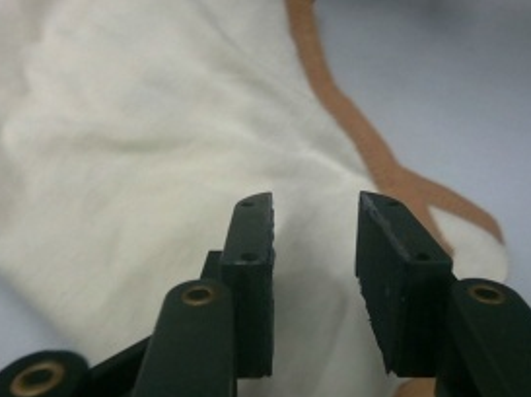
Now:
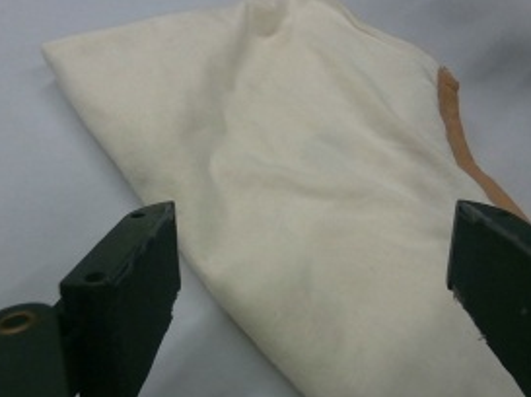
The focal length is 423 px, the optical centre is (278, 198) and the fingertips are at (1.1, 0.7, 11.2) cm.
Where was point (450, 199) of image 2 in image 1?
[290, 131]
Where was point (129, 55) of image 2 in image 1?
out of view
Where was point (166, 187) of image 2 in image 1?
out of view
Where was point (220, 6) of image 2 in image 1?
out of view
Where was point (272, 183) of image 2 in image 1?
[82, 143]
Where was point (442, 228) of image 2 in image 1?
[276, 167]
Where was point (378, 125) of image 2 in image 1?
[210, 57]
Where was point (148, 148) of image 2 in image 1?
out of view
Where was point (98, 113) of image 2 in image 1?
out of view
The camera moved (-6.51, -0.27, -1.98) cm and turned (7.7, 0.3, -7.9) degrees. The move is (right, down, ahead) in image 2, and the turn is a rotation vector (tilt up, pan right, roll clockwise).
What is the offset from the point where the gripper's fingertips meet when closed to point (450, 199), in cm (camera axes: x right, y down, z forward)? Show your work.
In image 1: (290, 131)
Lens distortion: small
With the camera's turn undone = (290, 131) rotated by (-7.7, -0.3, 7.9) degrees = (293, 190)
Parallax in x = 293 − 450 = -157 px
Pixels from centre = 293 − 278 = 15 px
Depth = (focal length × move right − pixels from centre × move ahead) ÷ parallax = (423 × (-6.51) − 15 × (-1.98)) ÷ (-157) = (-2753.73 − (-29.7)) ÷ (-157) = -2724.03 ÷ (-157) = 17.4 cm
Right of the camera = (x − centre x) × depth ÷ focal length = (450 − 278) × 17.4 ÷ 423 = 7.1 cm
Down from the camera = (y − centre y) × depth ÷ focal length = (199 − 198) × 17.4 ÷ 423 = 0.0 cm
Offset = (right, down, depth) − fingertips = (7.1, 0.0, 17.4) − (1.1, 0.7, 11.2) = (6.0, -0.7, 6.2) cm
Between the fingers? no
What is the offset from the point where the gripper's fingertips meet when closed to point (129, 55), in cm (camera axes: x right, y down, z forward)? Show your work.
In image 1: out of view, so can't triangulate
Depth ≈ 17.3 cm
Right of the camera = (x − centre x) × depth ÷ focal length = (129 − 278) × 17.3 ÷ 423 = -6.1 cm
Down from the camera = (y − centre y) × depth ÷ focal length = (55 − 198) × 17.3 ÷ 423 = -5.8 cm
Offset = (right, down, depth) − fingertips = (-6.1, -5.8, 17.3) − (1.1, 0.7, 11.2) = (-7.2, -6.5, 6.1) cm
Between the fingers? no
